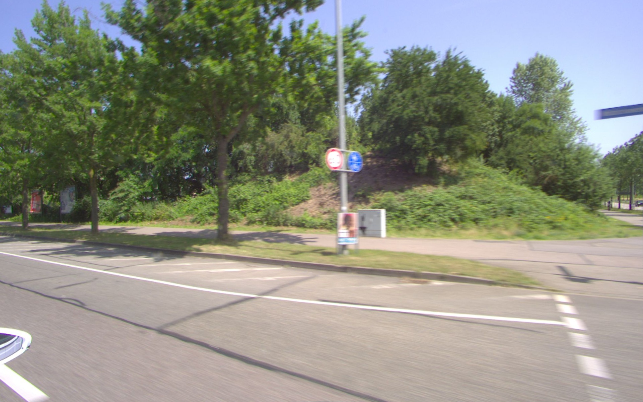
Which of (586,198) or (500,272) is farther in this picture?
(586,198)

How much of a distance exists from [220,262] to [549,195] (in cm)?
2642

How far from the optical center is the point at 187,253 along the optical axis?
36.7ft

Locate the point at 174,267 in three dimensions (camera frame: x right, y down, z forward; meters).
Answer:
(-3.86, 1.52, 8.61)

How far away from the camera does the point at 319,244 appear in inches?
475

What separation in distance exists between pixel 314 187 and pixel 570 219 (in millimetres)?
14599

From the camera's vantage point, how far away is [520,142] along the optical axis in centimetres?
2943

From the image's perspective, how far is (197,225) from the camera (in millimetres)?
21359

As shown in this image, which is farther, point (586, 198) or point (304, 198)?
point (586, 198)

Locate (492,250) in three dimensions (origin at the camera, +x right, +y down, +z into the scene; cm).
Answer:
(532, 129, 1023)

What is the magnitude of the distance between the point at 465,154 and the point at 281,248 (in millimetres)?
13304

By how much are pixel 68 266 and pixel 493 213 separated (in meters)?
17.2

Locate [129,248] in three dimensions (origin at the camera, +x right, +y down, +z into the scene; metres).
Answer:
(-7.66, 1.58, 13.08)

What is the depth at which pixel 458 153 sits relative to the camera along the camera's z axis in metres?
19.0

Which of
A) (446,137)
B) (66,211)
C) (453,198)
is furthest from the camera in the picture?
(66,211)

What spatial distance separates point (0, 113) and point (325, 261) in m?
24.1

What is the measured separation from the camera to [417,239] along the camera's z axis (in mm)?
12991

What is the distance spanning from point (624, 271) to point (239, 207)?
62.4 feet

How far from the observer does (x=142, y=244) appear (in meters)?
13.2

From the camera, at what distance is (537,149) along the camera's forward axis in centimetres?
3006

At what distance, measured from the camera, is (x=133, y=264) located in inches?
363

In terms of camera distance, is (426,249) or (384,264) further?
(426,249)

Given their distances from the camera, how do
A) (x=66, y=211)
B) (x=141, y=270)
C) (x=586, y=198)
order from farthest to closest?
(x=66, y=211) → (x=586, y=198) → (x=141, y=270)
